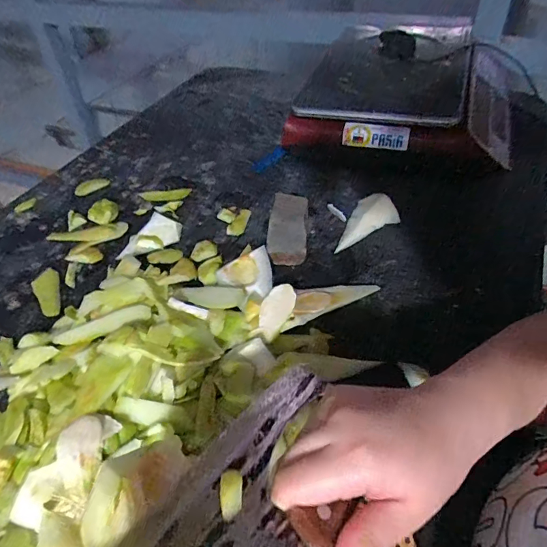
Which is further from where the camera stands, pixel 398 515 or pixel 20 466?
pixel 20 466

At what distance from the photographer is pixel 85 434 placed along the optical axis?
350 mm

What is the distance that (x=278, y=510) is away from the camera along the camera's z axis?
0.22m

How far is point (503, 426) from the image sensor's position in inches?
10.85

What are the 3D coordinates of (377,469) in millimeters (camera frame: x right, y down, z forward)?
(51, 96, 213)

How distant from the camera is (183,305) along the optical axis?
0.47 m

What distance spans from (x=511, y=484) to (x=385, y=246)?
32.8cm

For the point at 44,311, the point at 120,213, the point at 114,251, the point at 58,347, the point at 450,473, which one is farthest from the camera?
the point at 120,213

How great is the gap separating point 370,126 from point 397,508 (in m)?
0.52

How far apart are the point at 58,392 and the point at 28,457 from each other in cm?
6.1

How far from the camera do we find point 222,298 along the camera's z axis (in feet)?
1.56

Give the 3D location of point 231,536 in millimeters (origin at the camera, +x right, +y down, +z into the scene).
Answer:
(-20, 124, 204)

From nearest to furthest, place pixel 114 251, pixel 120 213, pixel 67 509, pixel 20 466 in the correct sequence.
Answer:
pixel 67 509, pixel 20 466, pixel 114 251, pixel 120 213

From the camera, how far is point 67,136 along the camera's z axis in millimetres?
2211

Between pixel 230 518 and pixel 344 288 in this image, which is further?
pixel 344 288

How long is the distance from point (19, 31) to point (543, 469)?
9.103 ft

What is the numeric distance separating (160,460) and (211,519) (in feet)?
0.18

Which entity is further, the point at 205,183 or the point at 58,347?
the point at 205,183

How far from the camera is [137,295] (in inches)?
18.70

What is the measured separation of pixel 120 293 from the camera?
485 mm

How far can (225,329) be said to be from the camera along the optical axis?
45.0cm

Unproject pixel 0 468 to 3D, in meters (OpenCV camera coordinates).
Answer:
(-0.221, 0.158, 0.347)

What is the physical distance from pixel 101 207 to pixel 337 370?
0.42 m
